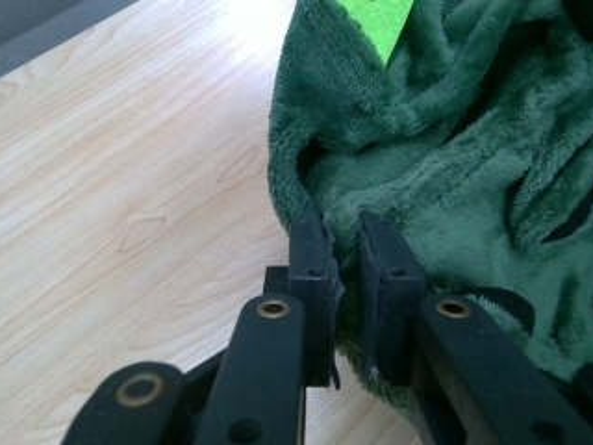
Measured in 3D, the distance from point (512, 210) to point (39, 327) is 23 centimeters.
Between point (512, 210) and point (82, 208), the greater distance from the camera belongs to point (82, 208).
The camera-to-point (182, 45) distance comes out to 31 centimeters.
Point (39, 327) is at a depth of 21 centimeters.
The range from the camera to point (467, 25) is 13 centimeters.
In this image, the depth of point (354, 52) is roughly 11 centimeters.
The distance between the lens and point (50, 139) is 27 centimeters.
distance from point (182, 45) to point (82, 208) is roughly 15 centimeters
